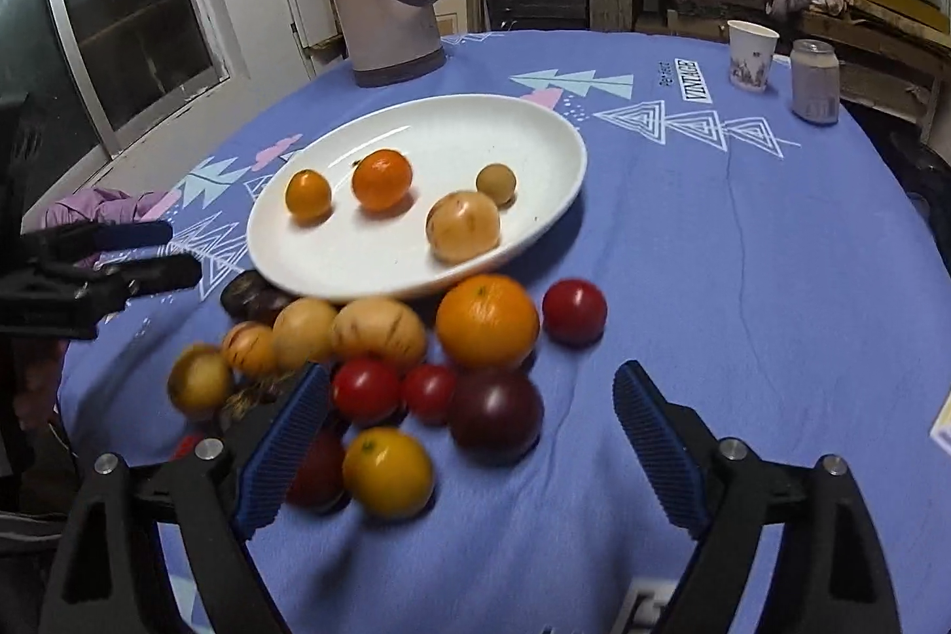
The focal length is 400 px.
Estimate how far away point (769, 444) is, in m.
0.129
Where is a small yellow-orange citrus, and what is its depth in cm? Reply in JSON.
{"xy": [388, 471], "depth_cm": 13.1}
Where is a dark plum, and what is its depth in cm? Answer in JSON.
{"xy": [496, 409], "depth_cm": 14.4}
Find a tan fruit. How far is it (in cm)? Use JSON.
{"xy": [463, 226], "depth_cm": 21.9}
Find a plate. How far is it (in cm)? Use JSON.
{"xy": [529, 137], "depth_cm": 32.3}
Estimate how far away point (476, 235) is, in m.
0.220
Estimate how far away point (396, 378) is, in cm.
17.2
